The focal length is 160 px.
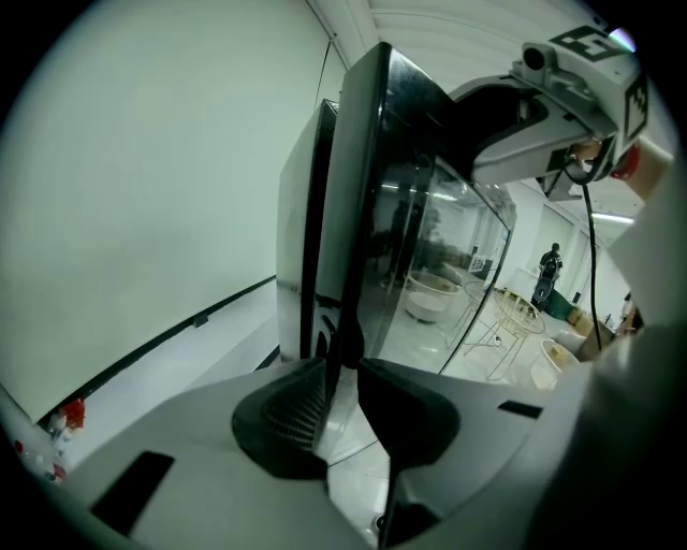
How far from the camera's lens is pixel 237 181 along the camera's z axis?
611 mm

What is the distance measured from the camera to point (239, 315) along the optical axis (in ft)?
2.615

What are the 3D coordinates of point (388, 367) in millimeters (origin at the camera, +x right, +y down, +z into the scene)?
(26, 51, 82)

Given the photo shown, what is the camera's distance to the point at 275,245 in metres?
1.018

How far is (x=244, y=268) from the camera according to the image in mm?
812

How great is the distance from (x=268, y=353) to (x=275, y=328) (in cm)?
17.2

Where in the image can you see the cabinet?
[298, 215]

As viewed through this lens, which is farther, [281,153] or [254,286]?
[254,286]

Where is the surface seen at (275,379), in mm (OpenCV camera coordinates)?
(-30, 46, 63)

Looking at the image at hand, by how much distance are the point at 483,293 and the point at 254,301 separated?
1.072 m

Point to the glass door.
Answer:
(413,236)

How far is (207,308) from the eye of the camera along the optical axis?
0.702 m

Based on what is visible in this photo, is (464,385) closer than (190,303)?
Yes

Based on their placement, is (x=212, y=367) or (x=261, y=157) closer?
(x=212, y=367)

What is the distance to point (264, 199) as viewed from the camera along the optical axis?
0.810 m

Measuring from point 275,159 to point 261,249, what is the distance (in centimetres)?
53.6

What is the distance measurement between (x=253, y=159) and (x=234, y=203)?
9.82 inches

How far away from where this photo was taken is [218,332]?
2.152 ft

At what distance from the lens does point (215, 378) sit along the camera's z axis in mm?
525
